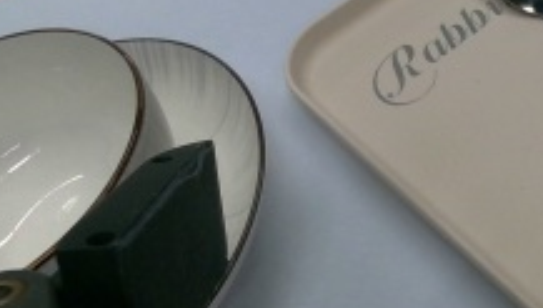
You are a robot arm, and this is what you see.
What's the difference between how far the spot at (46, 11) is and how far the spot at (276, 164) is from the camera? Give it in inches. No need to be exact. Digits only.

6

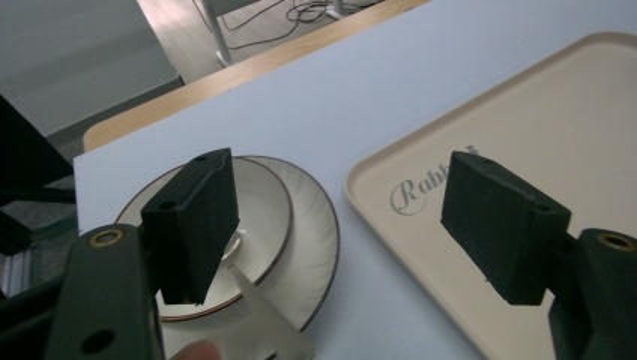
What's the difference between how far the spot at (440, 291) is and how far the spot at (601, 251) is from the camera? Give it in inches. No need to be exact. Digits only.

6

